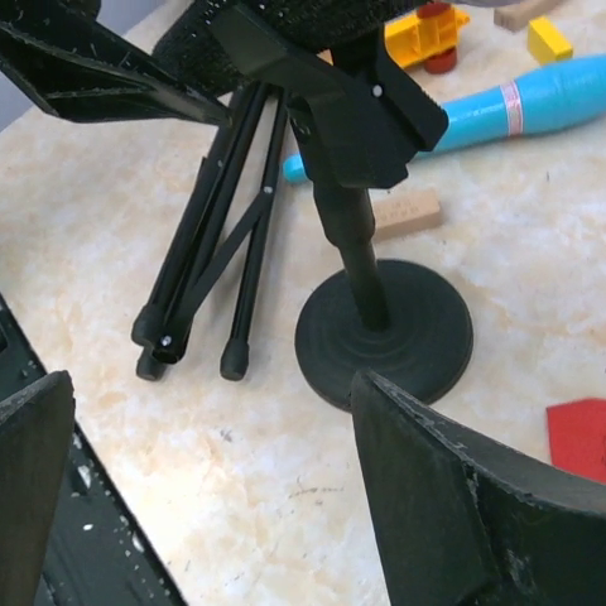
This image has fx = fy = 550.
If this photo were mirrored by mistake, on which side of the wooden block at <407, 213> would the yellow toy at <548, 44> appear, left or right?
left
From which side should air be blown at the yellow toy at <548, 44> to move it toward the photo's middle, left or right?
right
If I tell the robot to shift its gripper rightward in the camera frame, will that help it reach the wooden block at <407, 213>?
yes
